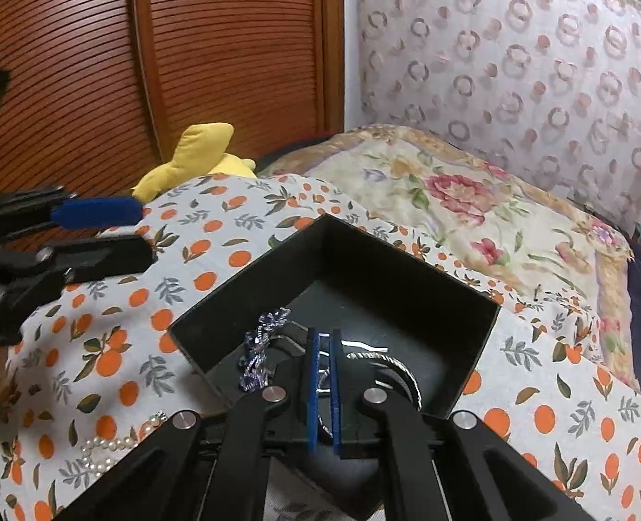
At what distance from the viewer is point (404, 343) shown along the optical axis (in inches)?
7.24

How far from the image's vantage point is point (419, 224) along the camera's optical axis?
0.74 meters

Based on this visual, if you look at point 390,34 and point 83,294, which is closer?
point 83,294

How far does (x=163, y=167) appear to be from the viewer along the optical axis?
47.6 cm

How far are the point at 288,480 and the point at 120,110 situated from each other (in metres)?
0.87

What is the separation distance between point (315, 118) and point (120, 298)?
1.15 meters

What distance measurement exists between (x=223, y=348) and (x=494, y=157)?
6.545 feet

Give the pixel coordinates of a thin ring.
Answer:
(324, 380)

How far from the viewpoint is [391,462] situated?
0.175ft

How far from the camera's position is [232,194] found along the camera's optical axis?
0.34 meters

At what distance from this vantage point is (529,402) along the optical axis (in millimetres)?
140

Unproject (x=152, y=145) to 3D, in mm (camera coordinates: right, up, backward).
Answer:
(-497, 343, -696)

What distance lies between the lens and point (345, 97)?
1.94 m

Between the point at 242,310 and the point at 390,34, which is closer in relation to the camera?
the point at 242,310

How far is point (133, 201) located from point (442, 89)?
199.1 cm

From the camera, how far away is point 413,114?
177.5 cm

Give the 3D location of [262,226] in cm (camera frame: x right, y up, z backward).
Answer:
(-5.9, 3.5, -28.5)

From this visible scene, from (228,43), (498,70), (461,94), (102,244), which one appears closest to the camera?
(102,244)
